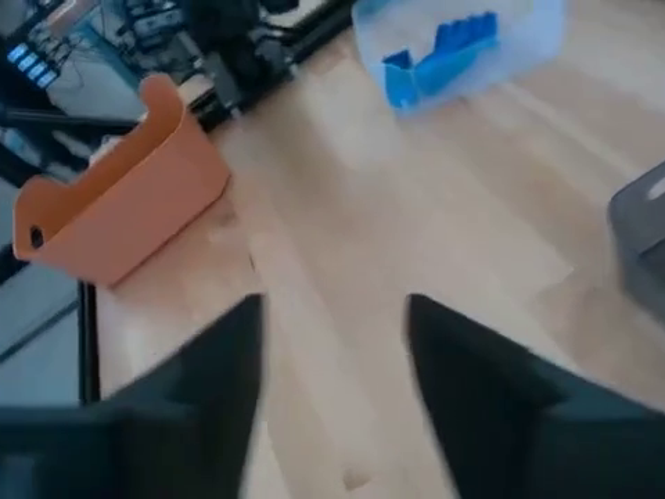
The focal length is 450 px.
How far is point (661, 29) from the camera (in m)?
0.402
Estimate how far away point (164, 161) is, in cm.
49.5
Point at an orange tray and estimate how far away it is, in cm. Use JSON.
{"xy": [93, 223], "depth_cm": 50.2}
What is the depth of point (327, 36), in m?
0.649
